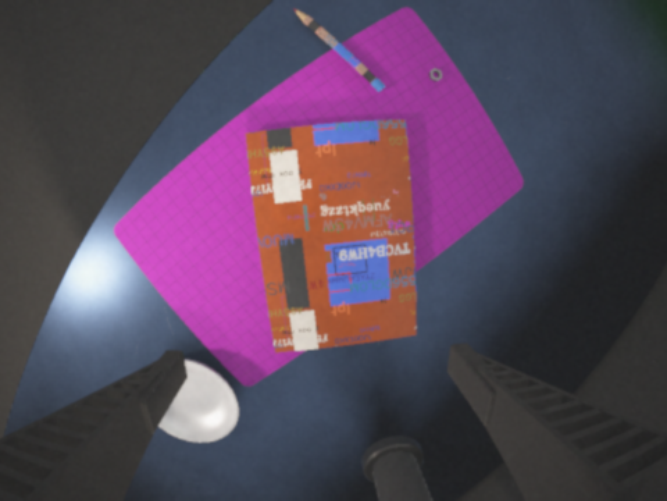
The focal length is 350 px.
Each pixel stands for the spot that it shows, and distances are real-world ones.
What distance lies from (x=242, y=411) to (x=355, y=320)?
0.195 metres

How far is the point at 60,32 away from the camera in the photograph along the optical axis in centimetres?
91.0

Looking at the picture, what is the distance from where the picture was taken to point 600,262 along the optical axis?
422mm

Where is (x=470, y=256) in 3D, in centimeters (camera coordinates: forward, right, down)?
(39.8, 16.2, 0.7)

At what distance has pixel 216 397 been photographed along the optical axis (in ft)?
1.328

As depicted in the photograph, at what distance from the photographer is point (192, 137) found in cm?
34.1

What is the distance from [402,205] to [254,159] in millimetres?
158

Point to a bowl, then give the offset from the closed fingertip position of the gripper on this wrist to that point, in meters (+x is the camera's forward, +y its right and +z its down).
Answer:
(202, 407), offset (0.282, -0.163, 0.160)

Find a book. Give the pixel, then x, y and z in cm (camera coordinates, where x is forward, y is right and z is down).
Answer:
(335, 233), at (36.3, 0.2, -1.8)

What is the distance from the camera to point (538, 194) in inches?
15.34

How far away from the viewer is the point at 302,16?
316 millimetres

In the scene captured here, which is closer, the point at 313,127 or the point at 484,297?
the point at 313,127

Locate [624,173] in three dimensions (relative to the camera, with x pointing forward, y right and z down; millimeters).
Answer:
(396, 435, -115)

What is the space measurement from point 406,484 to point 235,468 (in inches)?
9.72

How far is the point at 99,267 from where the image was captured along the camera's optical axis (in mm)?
360

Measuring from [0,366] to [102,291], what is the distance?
1.720m

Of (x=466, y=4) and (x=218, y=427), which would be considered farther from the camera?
(x=218, y=427)

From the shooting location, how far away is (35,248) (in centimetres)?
108.4

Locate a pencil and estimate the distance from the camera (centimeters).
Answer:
(341, 50), 32.7 centimeters
